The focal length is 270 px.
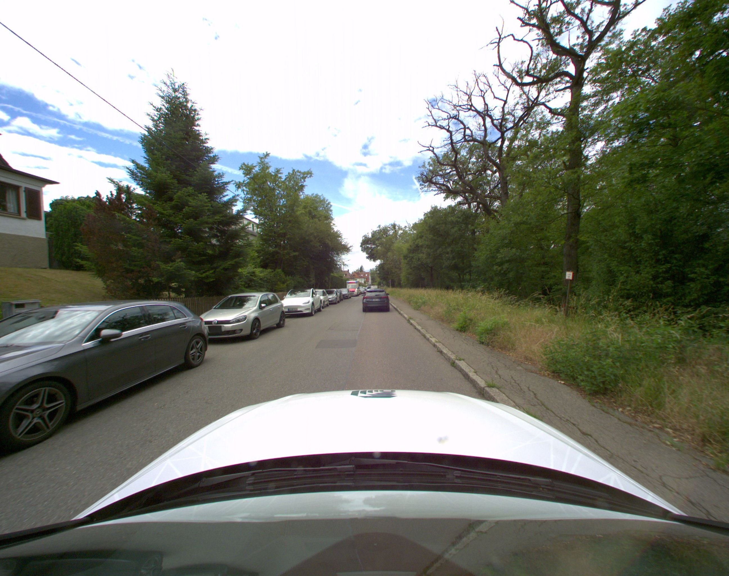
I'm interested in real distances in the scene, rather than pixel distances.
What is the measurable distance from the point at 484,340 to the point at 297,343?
193 inches

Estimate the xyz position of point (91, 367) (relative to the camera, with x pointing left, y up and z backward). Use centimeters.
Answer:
(348, -100, -342)

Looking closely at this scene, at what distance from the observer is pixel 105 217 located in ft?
31.6

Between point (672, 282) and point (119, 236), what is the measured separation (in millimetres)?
17345

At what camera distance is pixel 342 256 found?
3686 cm

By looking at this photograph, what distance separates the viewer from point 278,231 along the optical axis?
914 inches

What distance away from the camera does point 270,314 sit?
993 centimetres

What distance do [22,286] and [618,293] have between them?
65.4ft

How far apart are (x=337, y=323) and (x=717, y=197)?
1166 cm

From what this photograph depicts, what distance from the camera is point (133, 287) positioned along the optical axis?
9701 millimetres

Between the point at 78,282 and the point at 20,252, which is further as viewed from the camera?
the point at 20,252

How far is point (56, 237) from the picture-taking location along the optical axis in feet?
42.5

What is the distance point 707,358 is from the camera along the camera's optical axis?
124 inches

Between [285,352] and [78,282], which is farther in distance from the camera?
[78,282]

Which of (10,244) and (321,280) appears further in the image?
(321,280)

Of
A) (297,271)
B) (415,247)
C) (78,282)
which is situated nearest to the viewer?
(78,282)

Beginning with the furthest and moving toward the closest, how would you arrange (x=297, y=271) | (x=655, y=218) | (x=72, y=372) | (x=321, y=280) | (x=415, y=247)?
(x=321, y=280)
(x=415, y=247)
(x=297, y=271)
(x=655, y=218)
(x=72, y=372)

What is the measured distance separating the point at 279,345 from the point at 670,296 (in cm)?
1033

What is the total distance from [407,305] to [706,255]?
588 inches

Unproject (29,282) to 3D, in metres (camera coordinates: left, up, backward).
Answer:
(12.88, 0.14, -10.34)

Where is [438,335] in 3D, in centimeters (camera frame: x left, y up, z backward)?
(-194, -137, -769)

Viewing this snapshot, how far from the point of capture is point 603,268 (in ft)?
28.3

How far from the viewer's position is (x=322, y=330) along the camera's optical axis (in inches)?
388
